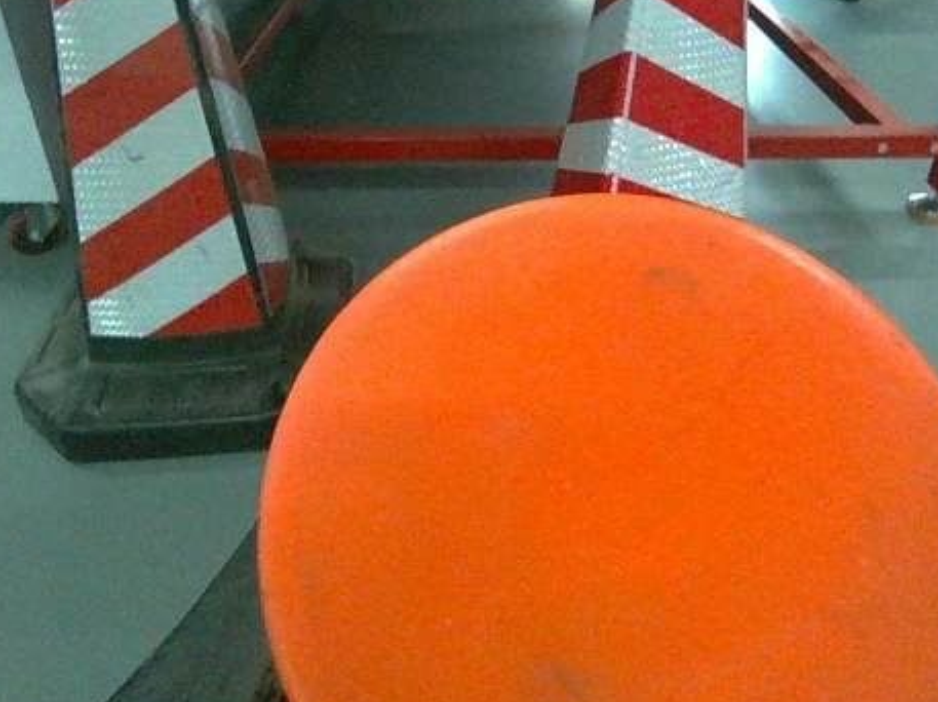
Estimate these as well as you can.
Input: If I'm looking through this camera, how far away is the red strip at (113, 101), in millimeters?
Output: Its depth is about 780 mm.
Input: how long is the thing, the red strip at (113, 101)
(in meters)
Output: 0.137 m or so.
